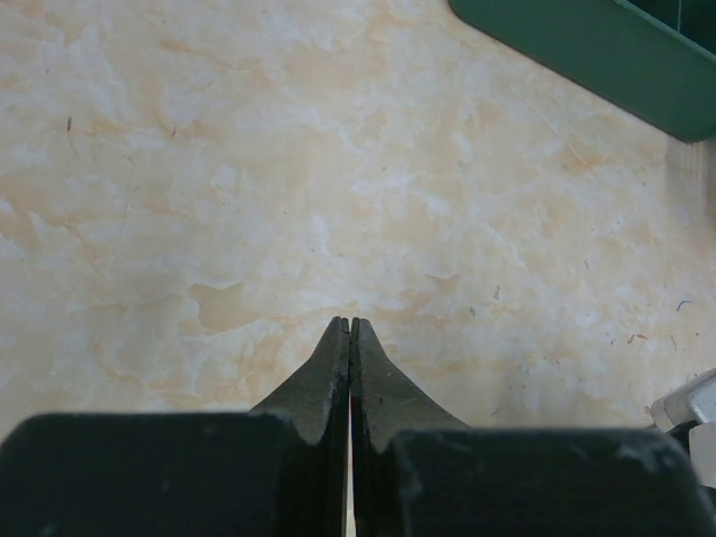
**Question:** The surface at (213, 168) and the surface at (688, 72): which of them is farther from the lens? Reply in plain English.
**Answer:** The surface at (688, 72) is more distant.

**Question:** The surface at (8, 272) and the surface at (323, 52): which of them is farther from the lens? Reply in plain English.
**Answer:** The surface at (323, 52) is more distant.

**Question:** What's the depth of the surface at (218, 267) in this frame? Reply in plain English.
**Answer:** Its depth is about 27.9 cm.

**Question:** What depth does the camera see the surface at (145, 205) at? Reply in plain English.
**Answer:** Estimated at 27.3 cm.

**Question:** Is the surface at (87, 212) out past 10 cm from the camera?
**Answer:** Yes

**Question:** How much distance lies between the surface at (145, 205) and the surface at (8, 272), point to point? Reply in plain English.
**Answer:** Estimated: 7.6 cm.

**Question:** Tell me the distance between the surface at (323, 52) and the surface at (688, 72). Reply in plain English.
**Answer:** I'd say 28.4 cm.

